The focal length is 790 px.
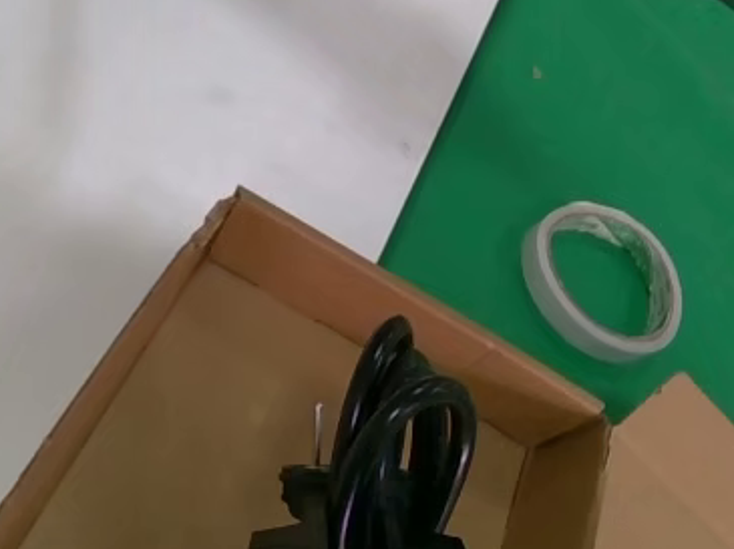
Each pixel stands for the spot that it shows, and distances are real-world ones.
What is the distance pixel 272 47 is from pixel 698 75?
0.325m

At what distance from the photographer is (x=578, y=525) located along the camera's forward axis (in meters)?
0.315

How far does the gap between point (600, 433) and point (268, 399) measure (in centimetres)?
13.7

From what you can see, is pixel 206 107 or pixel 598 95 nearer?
pixel 206 107

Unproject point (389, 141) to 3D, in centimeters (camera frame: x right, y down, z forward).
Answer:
(1.1, -7.2, 42.2)

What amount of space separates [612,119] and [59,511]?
39.7cm

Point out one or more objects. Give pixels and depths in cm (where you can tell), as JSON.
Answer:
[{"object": "cord", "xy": [385, 415]}, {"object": "box floor", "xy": [119, 497], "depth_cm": 28.8}]

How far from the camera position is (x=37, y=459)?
24.2 cm

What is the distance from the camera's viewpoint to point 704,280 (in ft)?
1.568

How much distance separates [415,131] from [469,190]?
4.4 cm

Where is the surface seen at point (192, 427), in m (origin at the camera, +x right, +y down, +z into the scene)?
(-0.069, 0.060, 0.310)

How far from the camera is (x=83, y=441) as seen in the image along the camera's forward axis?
0.287m

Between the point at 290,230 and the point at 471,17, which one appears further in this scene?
the point at 471,17

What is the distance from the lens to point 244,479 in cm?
31.1

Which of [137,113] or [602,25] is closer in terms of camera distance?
[137,113]

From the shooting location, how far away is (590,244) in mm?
455

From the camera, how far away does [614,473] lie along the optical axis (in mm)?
323

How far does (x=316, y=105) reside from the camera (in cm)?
41.3
